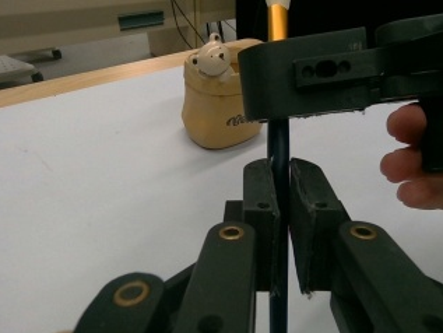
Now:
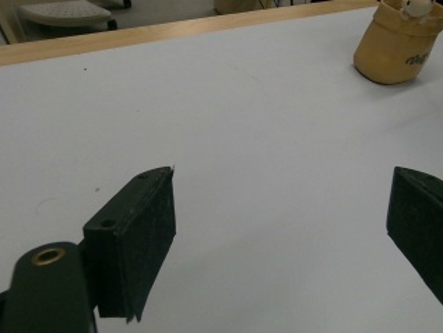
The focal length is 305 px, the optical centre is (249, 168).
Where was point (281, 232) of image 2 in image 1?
out of view
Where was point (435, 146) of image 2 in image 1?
hidden
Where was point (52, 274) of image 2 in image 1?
on the gripper
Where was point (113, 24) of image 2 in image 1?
[39, 77]
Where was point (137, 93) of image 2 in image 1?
out of view
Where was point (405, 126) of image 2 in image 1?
[219, 208]
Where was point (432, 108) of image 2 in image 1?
hidden
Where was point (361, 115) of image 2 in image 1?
[165, 199]
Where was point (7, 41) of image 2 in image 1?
out of view
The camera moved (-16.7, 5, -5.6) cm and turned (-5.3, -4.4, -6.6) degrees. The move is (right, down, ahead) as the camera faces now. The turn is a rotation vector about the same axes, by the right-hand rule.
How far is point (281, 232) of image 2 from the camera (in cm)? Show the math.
In image 1: out of view, so can't triangulate
Depth by eye ≈ 21.0 cm
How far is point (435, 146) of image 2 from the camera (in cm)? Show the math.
In image 1: hidden, so can't triangulate
Depth by eye ≈ 29.0 cm
